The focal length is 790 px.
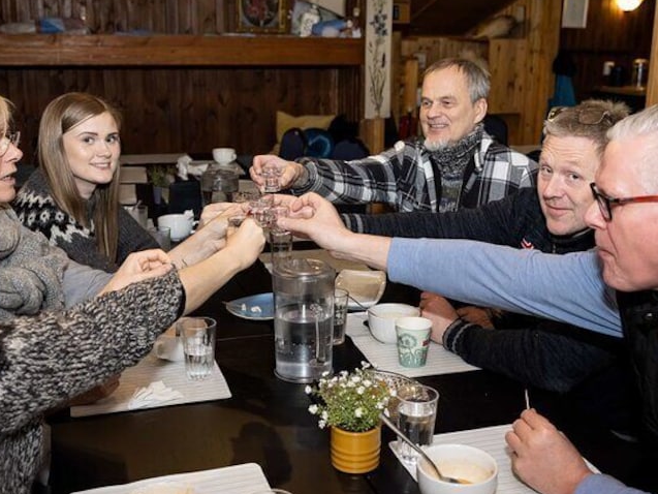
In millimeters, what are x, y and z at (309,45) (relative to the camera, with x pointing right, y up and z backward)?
(-147, 1508, -5930)

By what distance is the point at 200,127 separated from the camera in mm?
6843

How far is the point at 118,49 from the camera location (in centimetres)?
566

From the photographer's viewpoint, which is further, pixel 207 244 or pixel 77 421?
pixel 207 244

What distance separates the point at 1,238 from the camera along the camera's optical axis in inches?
76.1

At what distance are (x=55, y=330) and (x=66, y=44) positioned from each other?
16.1 feet

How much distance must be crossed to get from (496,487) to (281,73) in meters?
5.94

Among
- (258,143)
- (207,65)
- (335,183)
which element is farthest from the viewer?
(258,143)

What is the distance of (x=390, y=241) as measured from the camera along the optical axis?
1.88m

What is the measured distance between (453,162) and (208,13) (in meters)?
4.17

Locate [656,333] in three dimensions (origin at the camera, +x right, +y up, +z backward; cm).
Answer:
(56, -15, -136)

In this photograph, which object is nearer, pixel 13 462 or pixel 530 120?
pixel 13 462

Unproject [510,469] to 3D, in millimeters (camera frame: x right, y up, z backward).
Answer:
(322, -394, -1402)

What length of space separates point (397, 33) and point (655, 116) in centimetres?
612

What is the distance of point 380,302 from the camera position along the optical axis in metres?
2.32

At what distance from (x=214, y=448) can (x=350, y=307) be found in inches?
32.7

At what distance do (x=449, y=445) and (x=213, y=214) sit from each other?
1353 millimetres

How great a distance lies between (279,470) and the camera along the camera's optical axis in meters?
1.40

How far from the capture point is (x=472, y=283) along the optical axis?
5.94 feet

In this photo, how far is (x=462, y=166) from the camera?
9.76 feet

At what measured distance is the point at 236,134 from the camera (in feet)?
22.7

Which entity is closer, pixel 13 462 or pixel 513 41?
pixel 13 462

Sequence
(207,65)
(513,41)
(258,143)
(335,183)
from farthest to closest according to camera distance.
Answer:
(513,41), (258,143), (207,65), (335,183)
